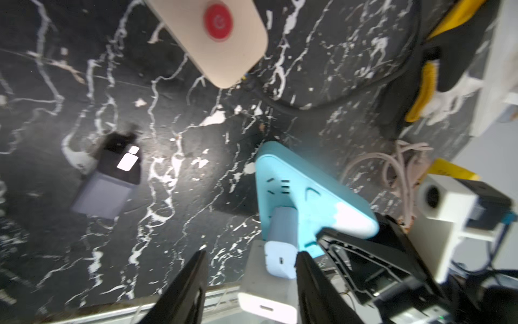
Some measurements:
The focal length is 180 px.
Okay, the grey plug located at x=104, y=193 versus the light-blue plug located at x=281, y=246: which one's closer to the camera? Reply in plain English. The grey plug is nearer the lens.
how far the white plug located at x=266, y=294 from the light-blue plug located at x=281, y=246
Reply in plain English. Roughly 0.046 m.
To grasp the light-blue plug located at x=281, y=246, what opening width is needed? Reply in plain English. Something like 0.025 m.
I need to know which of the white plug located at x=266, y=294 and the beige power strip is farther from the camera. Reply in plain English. the white plug
